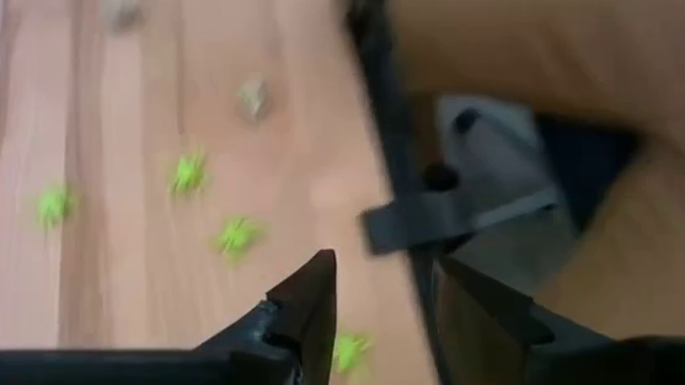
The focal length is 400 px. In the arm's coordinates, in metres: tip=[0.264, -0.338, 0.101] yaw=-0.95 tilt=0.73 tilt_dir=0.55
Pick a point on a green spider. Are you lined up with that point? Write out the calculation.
Green spider: pixel (349, 351)
Where the gripper would land if it went straight down: (351, 315)
Offset right in the picture ~ -0.001 m
Offset up in the picture ~ -0.017 m
Picture right, in the arm's axes = (cos(yaw), sin(yaw)) = (cos(-0.95), sin(-0.95)) = (0.582, -0.813)
Picture up, in the arm's axes = (-sin(yaw), cos(yaw)) = (0.813, 0.582)
Move = offset right * picture right + offset up * picture up = -0.001 * (0.582, -0.813) + (-0.017) * (0.813, 0.582) = (-0.014, -0.009) m
New position = tip + move = (0.264, -0.338) + (-0.014, -0.009) = (0.250, -0.347) m
Distance to move = sqrt((-0.014)**2 + (-0.009)**2) = 0.017 m
Lined up (within 0.02 m)? 0.017 < 0.02, so yes
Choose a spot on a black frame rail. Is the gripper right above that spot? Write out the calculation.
Black frame rail: pixel (392, 128)
Where the gripper would land if it went straight down: (351, 315)
Offset right in the picture ~ 0.026 m
Offset up in the picture ~ 0.110 m
Picture right, in the arm's axes = (cos(yaw), sin(yaw)) = (cos(-0.95), sin(-0.95)) = (0.582, -0.813)
Picture up, in the arm's axes = (-sin(yaw), cos(yaw)) = (0.813, 0.582)
Move = offset right * picture right + offset up * picture up = 0.026 * (0.582, -0.813) + 0.110 * (0.813, 0.582) = (0.105, 0.043) m
New position = tip + move = (0.264, -0.338) + (0.105, 0.043) = (0.369, -0.295) m
Distance to move = sqrt(0.105**2 + 0.043**2) = 0.113 m
Lined up (within 0.02 m)? 0.113 >= 0.02, so no
